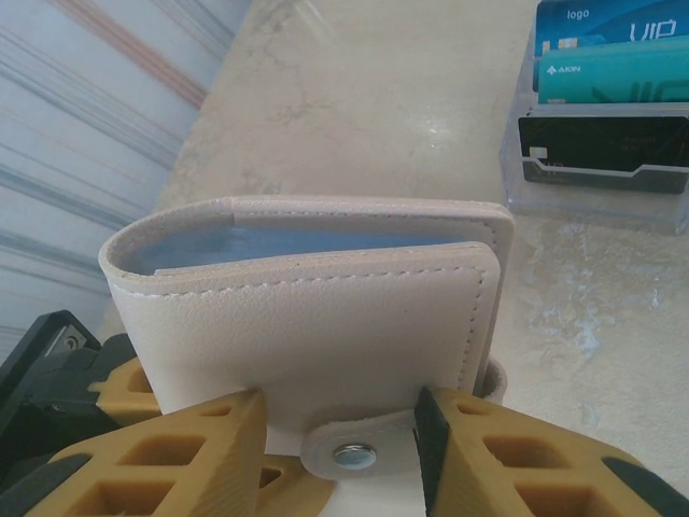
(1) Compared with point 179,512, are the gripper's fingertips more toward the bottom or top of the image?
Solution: top
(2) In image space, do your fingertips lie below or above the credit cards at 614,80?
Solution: below
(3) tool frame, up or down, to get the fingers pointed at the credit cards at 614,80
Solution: up
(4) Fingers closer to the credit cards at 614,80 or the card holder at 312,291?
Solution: the card holder
